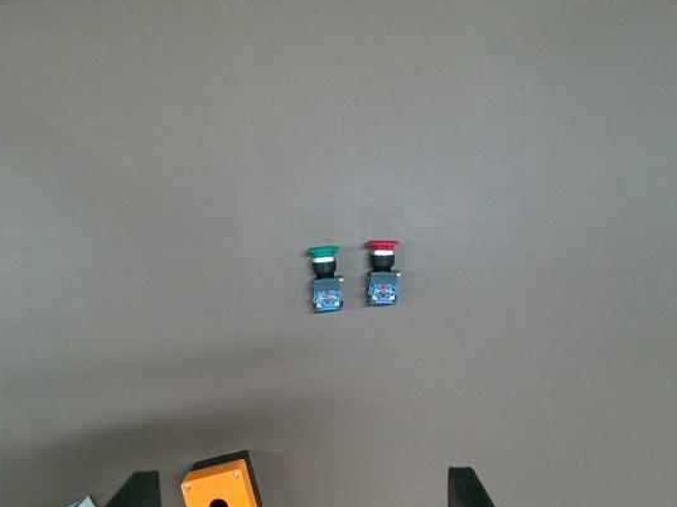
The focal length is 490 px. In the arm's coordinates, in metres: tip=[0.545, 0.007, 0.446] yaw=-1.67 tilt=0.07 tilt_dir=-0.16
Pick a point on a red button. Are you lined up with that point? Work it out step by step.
Red button: pixel (382, 274)
Going straight down, the gripper lands at: (323, 329)
Gap right in the picture ≈ 0.073 m
Gap up in the picture ≈ 0.069 m
Picture right, in the arm's axes = (cos(yaw), sin(yaw)) = (cos(-1.67), sin(-1.67)) = (-0.099, -0.995)
Picture up, in the arm's axes = (-sin(yaw), cos(yaw)) = (0.995, -0.099)
Move = gap right × picture right + gap up × picture up = 0.073 × (-0.099, -0.995) + 0.069 × (0.995, -0.099) = (0.061, -0.079) m
New position = tip + move = (0.545, 0.007) + (0.061, -0.079) = (0.606, -0.072) m
Distance to move = √(0.061² + (-0.079)²) = 0.100 m
Lined up (within 0.02 m)? 0.100 ≥ 0.02, so no
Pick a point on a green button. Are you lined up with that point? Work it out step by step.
Green button: pixel (324, 279)
Going straight down, the gripper lands at: (323, 329)
Gap right in the picture ≈ 0.003 m
Gap up in the picture ≈ 0.064 m
Picture right, in the arm's axes = (cos(yaw), sin(yaw)) = (cos(-1.67), sin(-1.67)) = (-0.099, -0.995)
Picture up, in the arm's axes = (-sin(yaw), cos(yaw)) = (0.995, -0.099)
Move = gap right × picture right + gap up × picture up = 0.003 × (-0.099, -0.995) + 0.064 × (0.995, -0.099) = (0.063, -0.009) m
New position = tip + move = (0.545, 0.007) + (0.063, -0.009) = (0.608, -0.002) m
Distance to move = √(0.063² + (-0.009)²) = 0.064 m
Lined up (within 0.02 m)? 0.064 ≥ 0.02, so no
